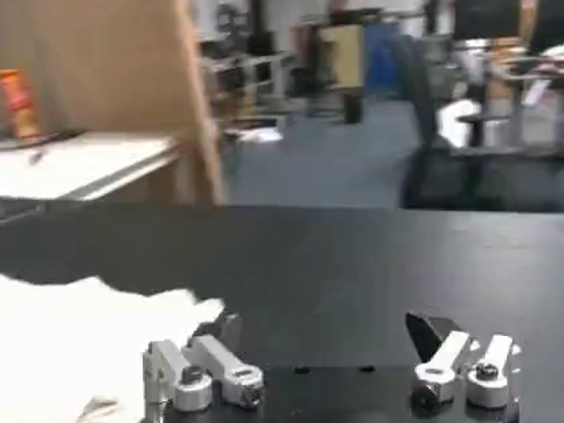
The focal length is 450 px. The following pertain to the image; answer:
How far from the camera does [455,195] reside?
1.429m

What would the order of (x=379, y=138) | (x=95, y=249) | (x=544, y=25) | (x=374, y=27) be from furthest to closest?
(x=374, y=27) > (x=379, y=138) > (x=544, y=25) > (x=95, y=249)

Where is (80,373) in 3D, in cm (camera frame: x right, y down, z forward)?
(-14.9, 12.0, 33.2)

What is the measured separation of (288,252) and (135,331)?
0.184 meters

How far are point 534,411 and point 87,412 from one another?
283 millimetres

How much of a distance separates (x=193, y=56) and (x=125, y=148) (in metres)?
0.303

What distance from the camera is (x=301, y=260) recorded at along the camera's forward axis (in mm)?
474

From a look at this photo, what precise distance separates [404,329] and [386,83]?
22.208 ft

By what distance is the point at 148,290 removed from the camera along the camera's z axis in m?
0.451

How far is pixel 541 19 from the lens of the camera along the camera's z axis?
318.4 centimetres

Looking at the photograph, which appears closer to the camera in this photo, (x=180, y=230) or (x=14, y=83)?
(x=180, y=230)

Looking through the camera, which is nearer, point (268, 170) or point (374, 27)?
point (268, 170)

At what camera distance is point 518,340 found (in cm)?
31.6

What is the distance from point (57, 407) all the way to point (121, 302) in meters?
0.138

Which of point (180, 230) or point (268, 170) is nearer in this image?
point (180, 230)

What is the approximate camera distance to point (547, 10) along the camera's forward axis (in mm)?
3182

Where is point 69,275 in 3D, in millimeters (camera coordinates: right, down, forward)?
(-236, 71, 503)

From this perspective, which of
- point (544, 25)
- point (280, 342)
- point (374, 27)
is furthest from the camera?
point (374, 27)

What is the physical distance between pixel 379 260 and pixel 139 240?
1.017 ft

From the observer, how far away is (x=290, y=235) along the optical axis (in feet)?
1.754

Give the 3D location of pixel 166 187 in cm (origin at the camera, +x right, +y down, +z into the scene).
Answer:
(-34.3, -7.2, 134.0)

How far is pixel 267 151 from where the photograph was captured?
4.510m

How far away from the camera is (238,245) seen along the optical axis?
52.6 centimetres
